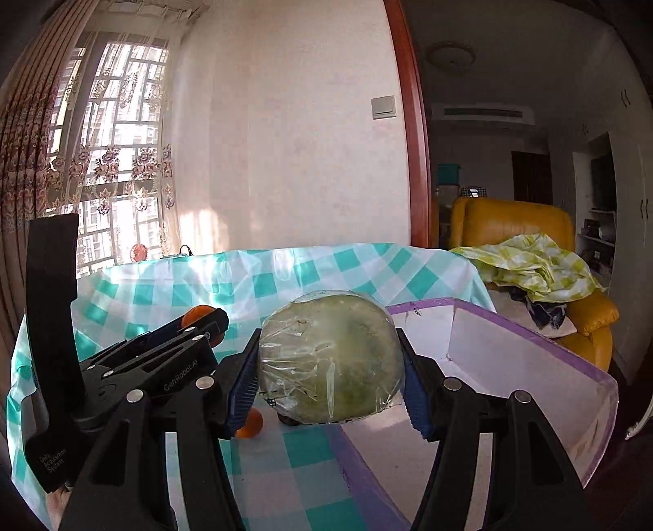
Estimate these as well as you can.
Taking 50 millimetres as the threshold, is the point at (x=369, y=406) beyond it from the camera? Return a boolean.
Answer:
true
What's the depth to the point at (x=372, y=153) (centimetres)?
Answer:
roughly 82.1 centimetres
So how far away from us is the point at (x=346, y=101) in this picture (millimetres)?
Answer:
roughly 809 millimetres
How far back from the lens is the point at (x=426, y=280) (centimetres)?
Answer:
roughly 46.1 centimetres
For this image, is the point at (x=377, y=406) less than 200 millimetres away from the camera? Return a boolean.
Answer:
true
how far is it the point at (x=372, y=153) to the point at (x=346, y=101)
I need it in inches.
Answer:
roughly 9.8 inches
